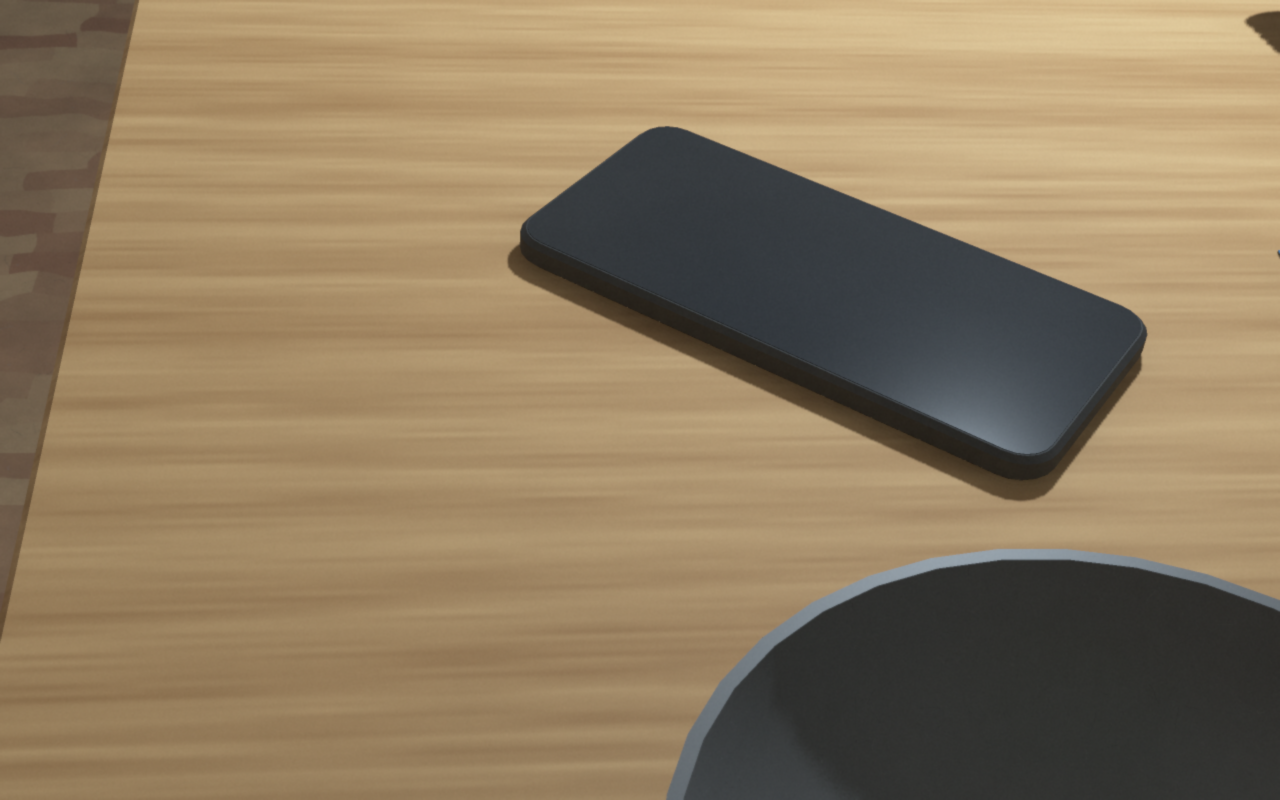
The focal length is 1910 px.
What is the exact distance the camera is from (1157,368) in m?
0.503

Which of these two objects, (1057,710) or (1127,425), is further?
(1127,425)

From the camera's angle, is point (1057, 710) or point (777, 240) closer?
point (1057, 710)

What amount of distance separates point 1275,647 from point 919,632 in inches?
2.76

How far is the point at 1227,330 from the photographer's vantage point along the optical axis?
0.518 m

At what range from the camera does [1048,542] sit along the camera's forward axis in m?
0.449

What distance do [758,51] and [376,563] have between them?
26.1cm

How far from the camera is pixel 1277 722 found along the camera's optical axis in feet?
1.238

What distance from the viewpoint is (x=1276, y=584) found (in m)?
0.443

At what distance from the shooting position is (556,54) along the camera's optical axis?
609mm

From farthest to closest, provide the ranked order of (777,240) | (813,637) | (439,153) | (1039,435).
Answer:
(439,153)
(777,240)
(1039,435)
(813,637)

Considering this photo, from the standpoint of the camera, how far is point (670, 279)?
506 millimetres

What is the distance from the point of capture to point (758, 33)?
24.73 inches

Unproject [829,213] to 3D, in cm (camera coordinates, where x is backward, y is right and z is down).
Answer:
(-53.5, 5.3, -5.2)

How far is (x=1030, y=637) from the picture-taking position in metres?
0.386

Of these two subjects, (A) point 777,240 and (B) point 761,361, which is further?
(A) point 777,240

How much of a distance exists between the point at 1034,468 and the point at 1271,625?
9.3 cm

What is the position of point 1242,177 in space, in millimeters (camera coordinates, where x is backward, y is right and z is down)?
(-579, 183, -68)

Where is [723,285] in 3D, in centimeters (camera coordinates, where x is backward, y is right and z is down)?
(-50.5, 2.2, -3.0)

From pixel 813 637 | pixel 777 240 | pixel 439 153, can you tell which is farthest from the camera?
pixel 439 153

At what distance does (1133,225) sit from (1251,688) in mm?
207

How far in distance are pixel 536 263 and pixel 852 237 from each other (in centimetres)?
8.8
